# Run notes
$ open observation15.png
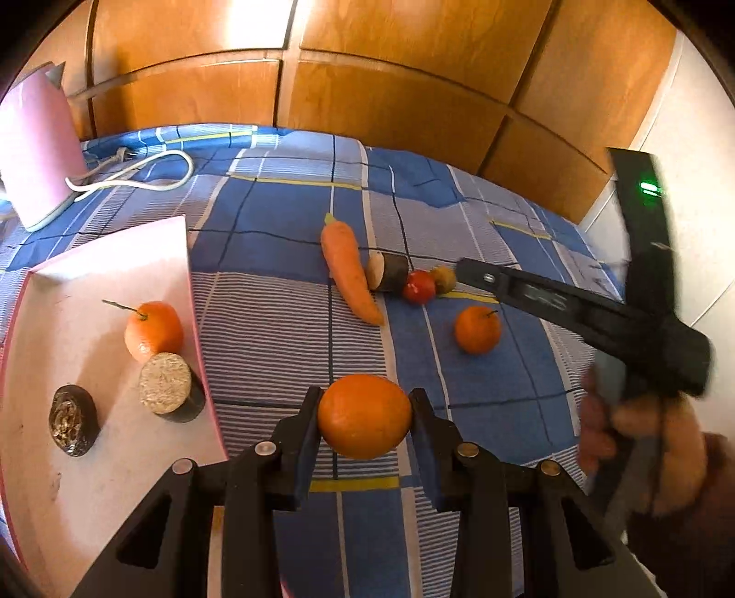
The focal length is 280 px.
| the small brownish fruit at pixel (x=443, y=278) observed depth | 24.0 cm |
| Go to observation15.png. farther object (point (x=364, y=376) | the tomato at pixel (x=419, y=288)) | The tomato at pixel (x=419, y=288) |
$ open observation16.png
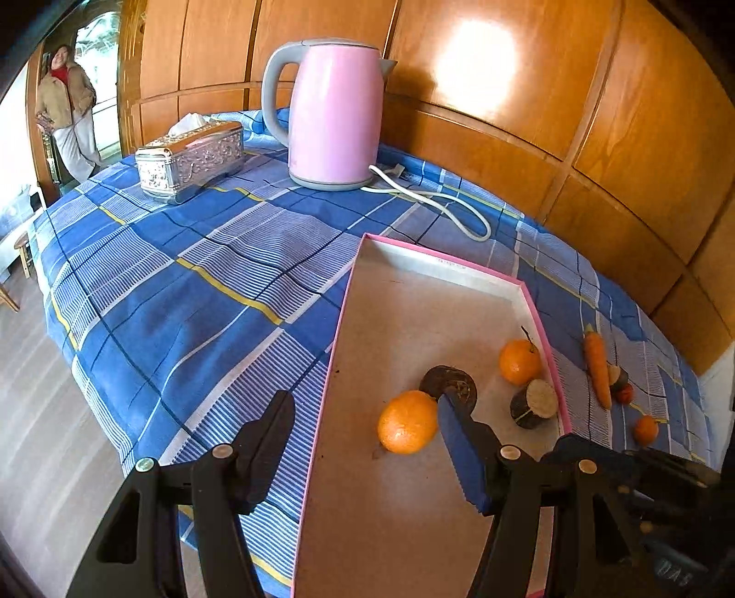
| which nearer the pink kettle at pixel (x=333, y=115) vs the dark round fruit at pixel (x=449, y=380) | The dark round fruit |
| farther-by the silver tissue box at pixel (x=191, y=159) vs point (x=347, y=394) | 12.5 cm |
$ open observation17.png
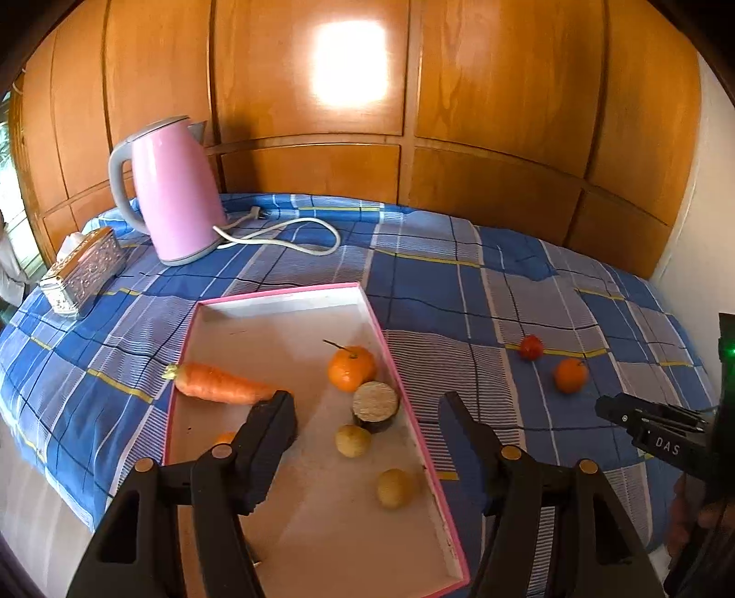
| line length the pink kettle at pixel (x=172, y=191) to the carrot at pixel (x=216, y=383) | 32.6 cm |
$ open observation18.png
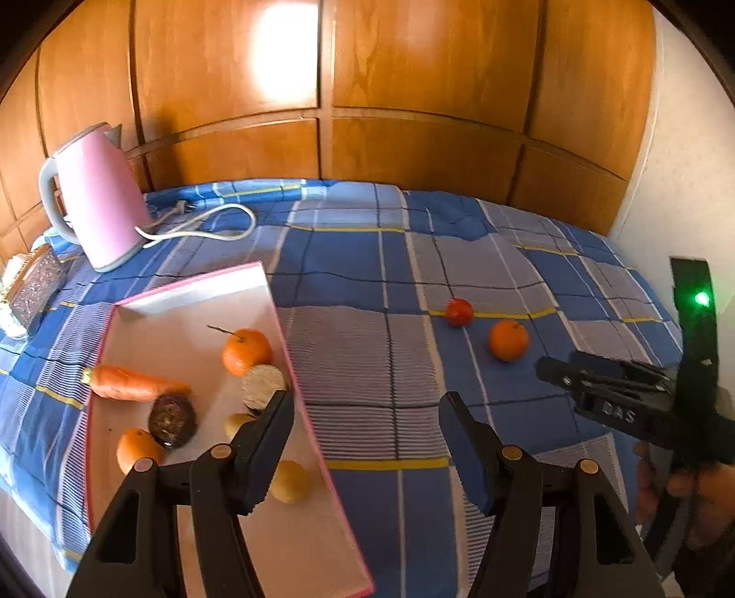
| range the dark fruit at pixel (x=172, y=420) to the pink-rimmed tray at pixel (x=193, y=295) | 15.2 cm |
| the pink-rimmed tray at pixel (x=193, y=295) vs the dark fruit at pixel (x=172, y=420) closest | The dark fruit |
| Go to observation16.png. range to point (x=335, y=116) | 31.8 cm |
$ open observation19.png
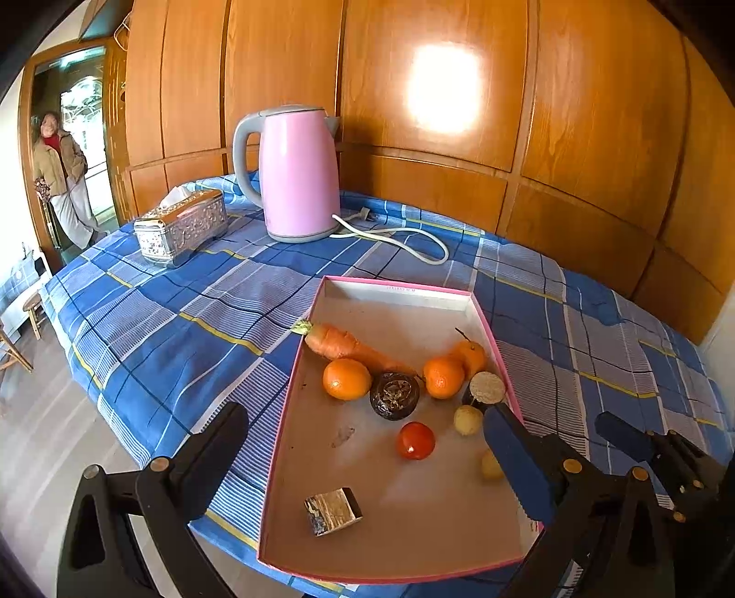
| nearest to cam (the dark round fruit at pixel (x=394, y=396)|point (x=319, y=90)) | The dark round fruit at pixel (x=394, y=396) |
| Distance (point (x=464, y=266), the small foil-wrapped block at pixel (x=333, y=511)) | 40.7 cm |
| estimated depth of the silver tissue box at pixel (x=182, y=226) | 40.5 cm |
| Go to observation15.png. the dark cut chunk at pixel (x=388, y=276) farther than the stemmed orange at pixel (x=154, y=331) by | 8.7 cm |
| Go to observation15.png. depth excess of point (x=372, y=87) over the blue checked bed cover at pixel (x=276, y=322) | 13.8 cm |
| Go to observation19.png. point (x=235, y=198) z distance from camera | 71.0 cm |
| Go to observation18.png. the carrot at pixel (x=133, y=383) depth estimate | 16.8 cm |
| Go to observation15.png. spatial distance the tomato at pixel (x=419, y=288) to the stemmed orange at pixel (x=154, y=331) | 19.3 cm |
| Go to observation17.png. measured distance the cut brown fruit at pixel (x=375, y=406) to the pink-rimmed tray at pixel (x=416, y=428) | 3.5 cm |
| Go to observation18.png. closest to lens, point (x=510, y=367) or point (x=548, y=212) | Point (x=510, y=367) |
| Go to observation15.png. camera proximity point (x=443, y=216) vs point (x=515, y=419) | Point (x=515, y=419) |
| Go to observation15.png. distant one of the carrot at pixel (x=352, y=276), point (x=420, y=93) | Point (x=420, y=93) |
